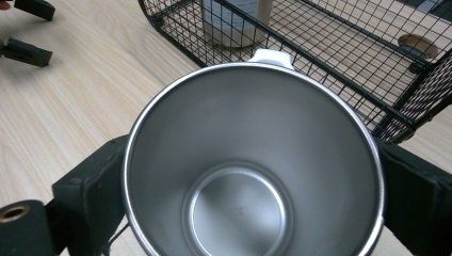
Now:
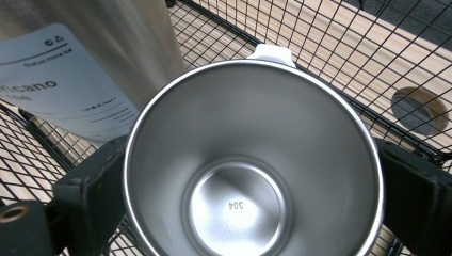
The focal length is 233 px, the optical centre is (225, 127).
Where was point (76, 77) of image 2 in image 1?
out of view
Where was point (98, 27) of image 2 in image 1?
out of view
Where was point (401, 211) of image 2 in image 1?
on the gripper
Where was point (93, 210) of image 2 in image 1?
on the gripper
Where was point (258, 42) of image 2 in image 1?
[306, 1]
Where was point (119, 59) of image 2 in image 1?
out of view
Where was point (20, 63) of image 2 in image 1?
out of view
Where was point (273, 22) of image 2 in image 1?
out of view
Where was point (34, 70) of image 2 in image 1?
out of view
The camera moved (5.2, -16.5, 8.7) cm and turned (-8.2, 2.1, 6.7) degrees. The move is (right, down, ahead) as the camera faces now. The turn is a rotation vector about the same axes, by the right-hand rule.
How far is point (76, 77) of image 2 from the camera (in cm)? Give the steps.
Match in image 1: out of view, so can't triangulate
Depth by eye ≈ 8.0 cm
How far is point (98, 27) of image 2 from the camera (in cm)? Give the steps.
Match in image 1: out of view, so can't triangulate
Depth by eye ≈ 7.1 cm
